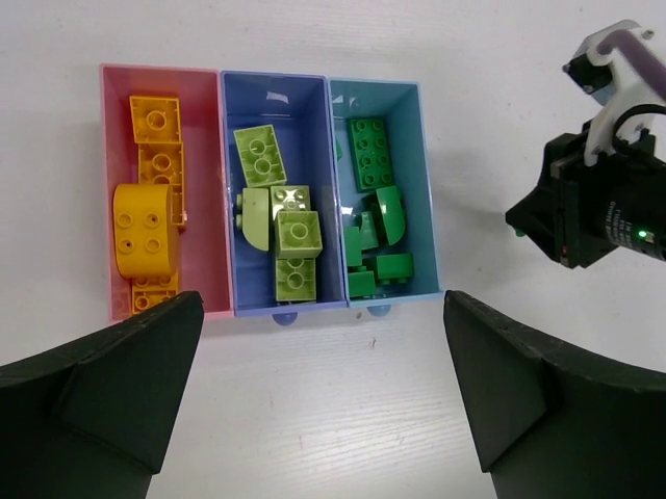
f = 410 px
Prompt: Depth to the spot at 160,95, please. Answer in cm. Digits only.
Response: 28.6

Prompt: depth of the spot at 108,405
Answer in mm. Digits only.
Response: 92

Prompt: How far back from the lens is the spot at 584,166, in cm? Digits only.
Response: 26.4

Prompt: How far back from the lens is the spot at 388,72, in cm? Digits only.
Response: 38.5

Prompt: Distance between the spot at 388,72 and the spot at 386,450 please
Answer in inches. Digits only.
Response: 13.5

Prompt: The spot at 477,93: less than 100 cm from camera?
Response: Yes

